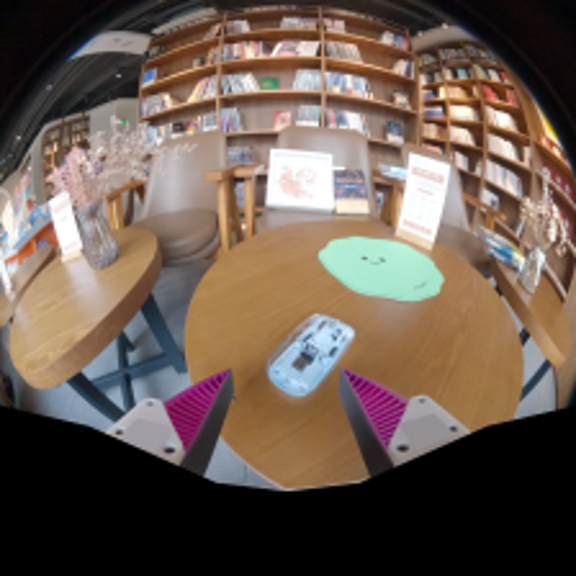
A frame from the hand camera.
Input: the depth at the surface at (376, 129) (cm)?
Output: Its depth is about 165.4 centimeters.
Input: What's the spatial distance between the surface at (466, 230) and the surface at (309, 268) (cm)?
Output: They're about 118.6 centimeters apart.
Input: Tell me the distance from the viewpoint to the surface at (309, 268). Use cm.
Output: I'd say 38.2 centimeters.
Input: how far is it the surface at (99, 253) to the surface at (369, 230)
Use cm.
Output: Looks like 64.9 centimeters.
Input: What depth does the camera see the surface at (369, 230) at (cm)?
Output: 52.9 centimeters or so.
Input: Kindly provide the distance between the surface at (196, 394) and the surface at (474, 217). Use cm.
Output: Around 292.8 centimeters.
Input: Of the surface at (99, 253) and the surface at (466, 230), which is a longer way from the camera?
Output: The surface at (466, 230) is farther.
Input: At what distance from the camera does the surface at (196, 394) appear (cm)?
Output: Somewhere near 11.2 centimeters.
